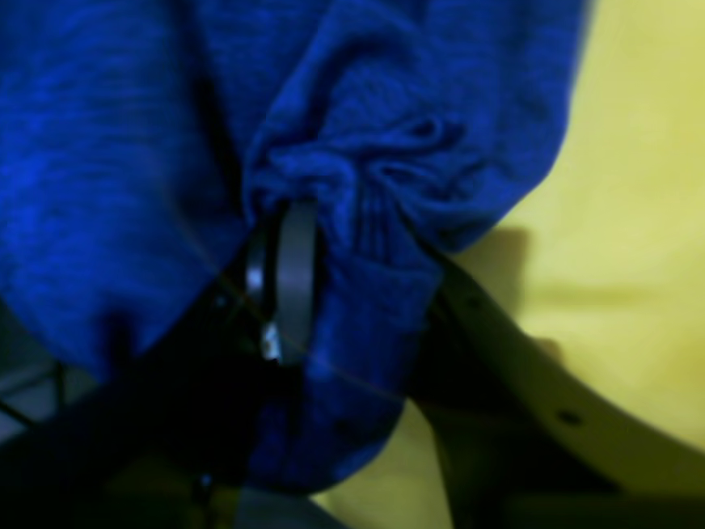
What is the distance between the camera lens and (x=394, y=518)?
14.8 cm

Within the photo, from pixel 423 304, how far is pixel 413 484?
8.3 cm

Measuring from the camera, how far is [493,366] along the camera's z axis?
6.5 cm

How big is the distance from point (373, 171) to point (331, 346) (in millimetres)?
38

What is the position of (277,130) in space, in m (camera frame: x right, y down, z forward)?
(-0.017, -0.030, 0.101)

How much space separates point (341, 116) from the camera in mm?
99

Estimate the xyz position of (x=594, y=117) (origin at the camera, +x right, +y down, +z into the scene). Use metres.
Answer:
(0.056, -0.034, 0.100)

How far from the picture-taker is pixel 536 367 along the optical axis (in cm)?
6.6

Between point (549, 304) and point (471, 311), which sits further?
point (549, 304)

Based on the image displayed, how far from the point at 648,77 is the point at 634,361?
0.221 ft

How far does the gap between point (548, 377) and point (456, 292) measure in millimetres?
26

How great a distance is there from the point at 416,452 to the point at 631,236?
0.287 feet

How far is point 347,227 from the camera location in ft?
0.302

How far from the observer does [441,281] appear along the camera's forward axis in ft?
0.293

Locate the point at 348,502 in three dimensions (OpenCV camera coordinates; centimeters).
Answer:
(-0.1, 8.1, 15.2)

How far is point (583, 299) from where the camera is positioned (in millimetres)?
109

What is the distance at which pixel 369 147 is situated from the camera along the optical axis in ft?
0.313

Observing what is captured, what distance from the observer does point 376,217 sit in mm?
94

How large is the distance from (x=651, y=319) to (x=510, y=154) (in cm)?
5.4
